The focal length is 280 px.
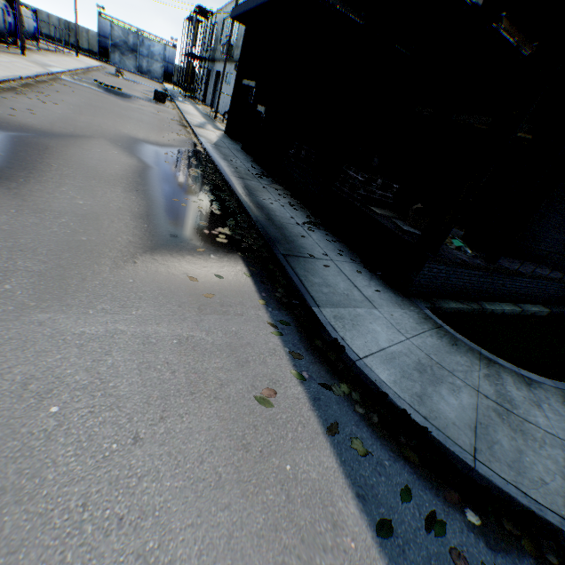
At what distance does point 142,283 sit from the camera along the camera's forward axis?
4.10 metres

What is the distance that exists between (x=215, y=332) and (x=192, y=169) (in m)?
8.14

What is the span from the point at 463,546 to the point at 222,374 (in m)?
2.75

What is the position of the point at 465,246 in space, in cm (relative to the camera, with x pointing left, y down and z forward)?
(-532, -105, 824)

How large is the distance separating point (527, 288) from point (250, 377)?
9084mm

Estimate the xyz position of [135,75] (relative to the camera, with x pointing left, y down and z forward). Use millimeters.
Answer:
(22703, -31922, 43794)

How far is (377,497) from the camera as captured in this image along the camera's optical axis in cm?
267

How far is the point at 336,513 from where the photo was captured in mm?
2450

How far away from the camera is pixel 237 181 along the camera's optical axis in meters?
9.86

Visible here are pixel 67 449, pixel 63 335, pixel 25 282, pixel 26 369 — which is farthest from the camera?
pixel 25 282

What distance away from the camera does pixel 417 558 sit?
2.37 meters

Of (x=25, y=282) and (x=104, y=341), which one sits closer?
(x=104, y=341)

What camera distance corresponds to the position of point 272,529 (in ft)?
7.26

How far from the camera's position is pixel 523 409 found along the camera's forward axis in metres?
4.23

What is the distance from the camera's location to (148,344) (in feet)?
10.7

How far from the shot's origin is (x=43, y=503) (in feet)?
6.30

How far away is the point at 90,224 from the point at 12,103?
8.95 m

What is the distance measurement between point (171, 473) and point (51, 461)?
34.1 inches

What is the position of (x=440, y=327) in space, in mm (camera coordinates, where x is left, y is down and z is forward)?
(-3103, 880, 5597)

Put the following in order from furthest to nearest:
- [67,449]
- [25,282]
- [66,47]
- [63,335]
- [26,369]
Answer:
[66,47] > [25,282] > [63,335] > [26,369] > [67,449]

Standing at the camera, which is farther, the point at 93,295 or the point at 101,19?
the point at 101,19

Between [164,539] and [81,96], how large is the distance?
19701 millimetres

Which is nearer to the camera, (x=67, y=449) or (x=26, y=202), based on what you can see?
(x=67, y=449)
